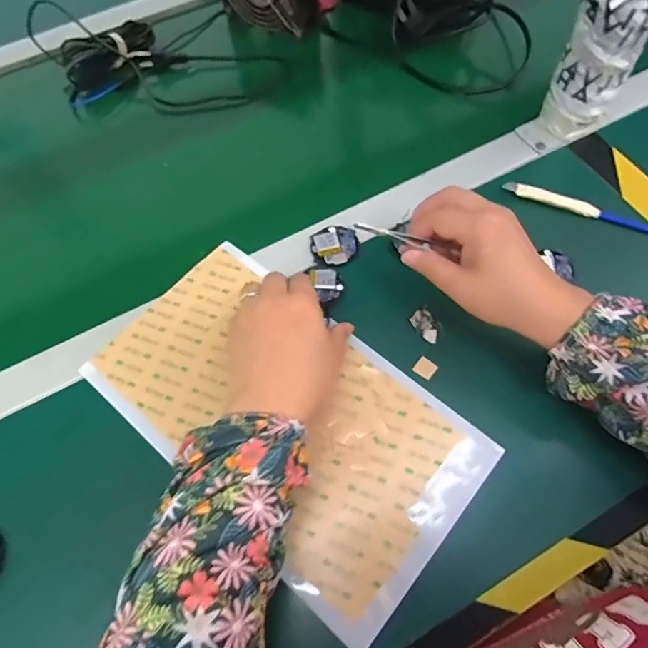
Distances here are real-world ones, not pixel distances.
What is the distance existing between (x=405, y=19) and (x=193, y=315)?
456 millimetres

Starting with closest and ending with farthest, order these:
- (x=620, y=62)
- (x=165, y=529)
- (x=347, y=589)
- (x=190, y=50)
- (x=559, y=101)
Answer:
(x=165, y=529) < (x=347, y=589) < (x=620, y=62) < (x=559, y=101) < (x=190, y=50)

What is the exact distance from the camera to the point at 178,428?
0.377 meters

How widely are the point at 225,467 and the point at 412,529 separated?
0.155 m

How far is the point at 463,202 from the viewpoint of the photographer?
349 millimetres

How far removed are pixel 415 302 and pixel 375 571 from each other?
0.703 feet

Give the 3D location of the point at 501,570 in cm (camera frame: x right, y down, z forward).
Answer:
(14.3, 19.9, 38.9)

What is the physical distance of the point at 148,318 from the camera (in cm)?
42.1

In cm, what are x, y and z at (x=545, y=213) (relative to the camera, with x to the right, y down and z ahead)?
(21.5, -10.7, 46.6)

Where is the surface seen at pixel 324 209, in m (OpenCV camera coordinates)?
(0.001, -0.239, 1.003)

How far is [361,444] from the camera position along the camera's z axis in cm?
36.6

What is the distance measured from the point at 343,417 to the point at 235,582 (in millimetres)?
152

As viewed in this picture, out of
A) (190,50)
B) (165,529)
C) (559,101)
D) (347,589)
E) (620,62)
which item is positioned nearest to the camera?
(165,529)

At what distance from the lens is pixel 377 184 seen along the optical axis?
3.132 ft

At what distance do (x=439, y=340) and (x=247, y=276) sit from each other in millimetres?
179

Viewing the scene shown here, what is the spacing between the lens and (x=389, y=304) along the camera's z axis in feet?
1.383

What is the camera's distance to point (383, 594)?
321 millimetres

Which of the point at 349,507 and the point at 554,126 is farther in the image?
the point at 554,126

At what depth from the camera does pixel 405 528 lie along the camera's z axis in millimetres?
340

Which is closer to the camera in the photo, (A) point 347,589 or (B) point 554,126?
(A) point 347,589

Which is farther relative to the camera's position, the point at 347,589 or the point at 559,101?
the point at 559,101

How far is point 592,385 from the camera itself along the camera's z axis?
32.0 centimetres

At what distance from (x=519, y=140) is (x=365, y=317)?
0.261 metres
